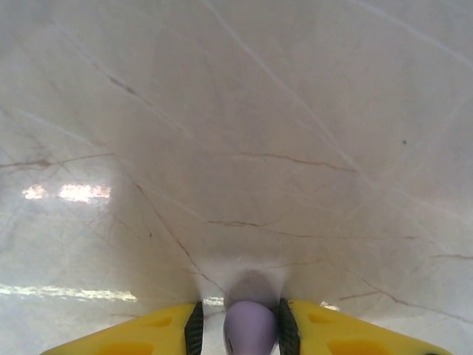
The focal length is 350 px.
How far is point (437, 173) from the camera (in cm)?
7.2
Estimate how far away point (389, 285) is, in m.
0.087
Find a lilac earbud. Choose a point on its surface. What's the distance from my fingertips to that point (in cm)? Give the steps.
Where the fingertips would meet: at (238, 318), depth ≈ 9.3 cm
Lilac earbud: at (249, 328), depth ≈ 8.3 cm
Forward = object depth - fingertip depth = 8.3 - 9.3 = -1.0 cm
Right of the fingertips ≈ 0.3 cm
Down from the fingertips ≈ -0.1 cm
Distance = sqrt(forward^2 + right^2 + down^2) = sqrt((-1.0)^2 + 0.3^2 + (-0.1)^2) = 1.0 cm
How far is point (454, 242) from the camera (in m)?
0.081
